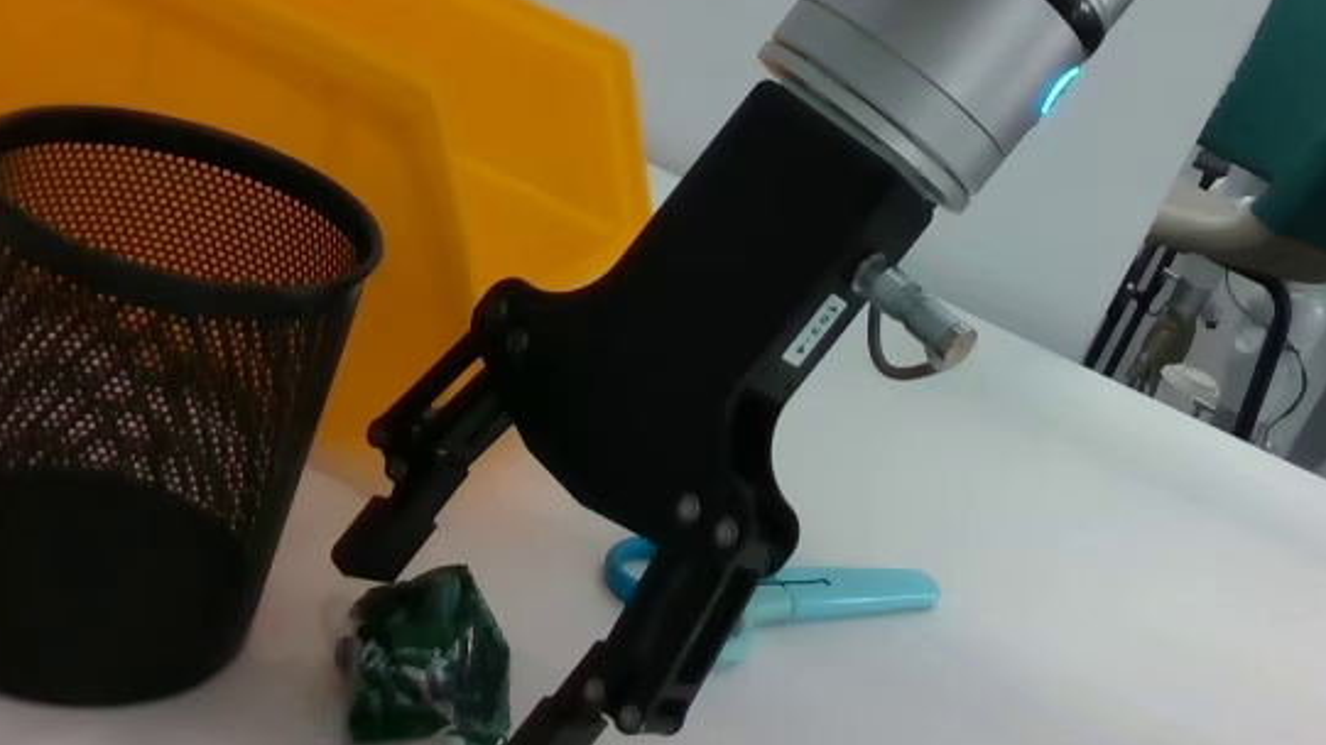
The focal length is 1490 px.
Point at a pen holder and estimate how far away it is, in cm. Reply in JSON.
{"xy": [165, 275], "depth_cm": 27.7}
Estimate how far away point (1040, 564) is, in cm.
55.1
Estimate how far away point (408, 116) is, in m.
0.391
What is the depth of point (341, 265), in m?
0.338
